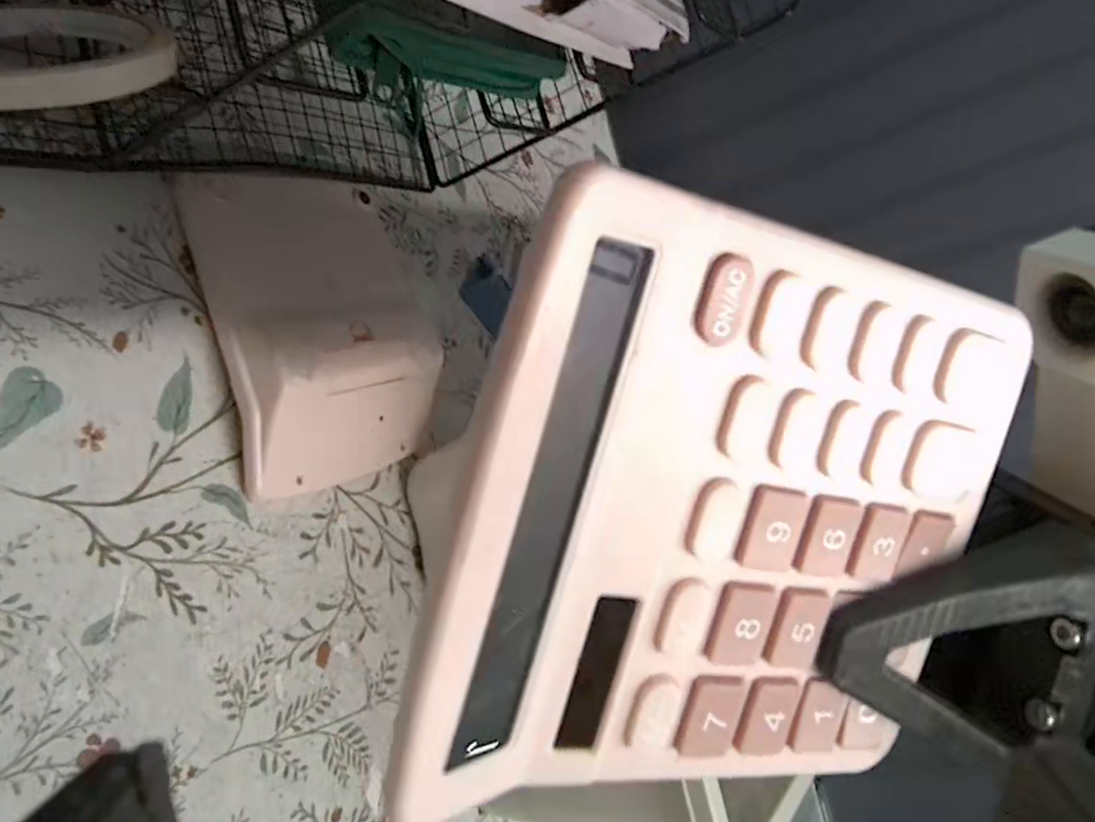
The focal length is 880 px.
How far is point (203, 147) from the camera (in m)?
0.403
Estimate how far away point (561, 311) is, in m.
0.146
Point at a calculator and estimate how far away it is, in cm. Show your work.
Pixel: (745, 407)
Opposite edges: (606, 780), (799, 232)
Size in the image = √((799 - 606)² + (780 - 232)²) = 581 px
Actual size ≈ 11.3 cm
Distance from the camera = focal length × actual size / size in the image = 880 × 11.3 / 581 = 17.1 cm
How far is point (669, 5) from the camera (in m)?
0.435
